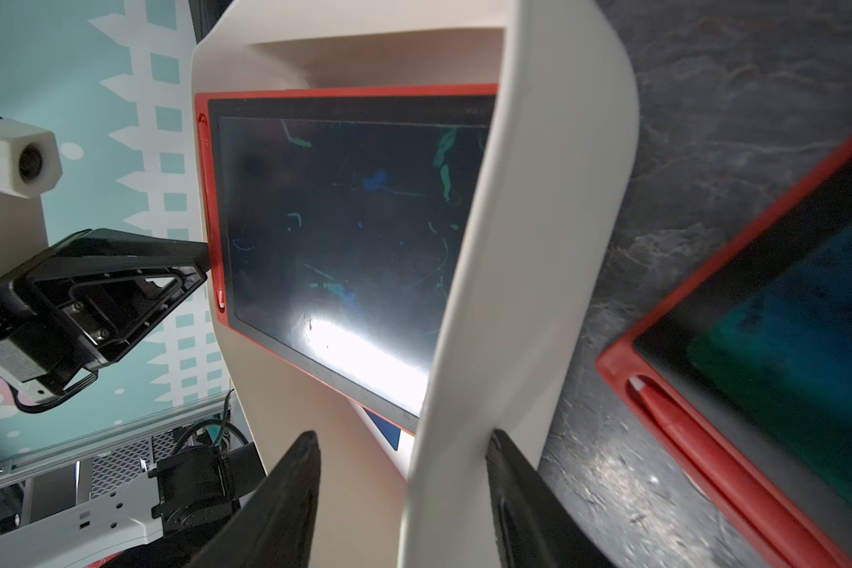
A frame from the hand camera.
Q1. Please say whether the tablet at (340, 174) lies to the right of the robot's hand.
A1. no

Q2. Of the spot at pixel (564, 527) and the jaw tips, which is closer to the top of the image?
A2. The jaw tips are closer to the top edge than the spot at pixel (564, 527).

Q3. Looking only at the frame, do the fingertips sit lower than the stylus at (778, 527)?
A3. No.

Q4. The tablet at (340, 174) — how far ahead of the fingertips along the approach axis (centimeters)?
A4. Looks like 8.6cm.

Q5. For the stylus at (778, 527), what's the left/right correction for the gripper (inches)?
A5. Best guess: 3.9in to the right.

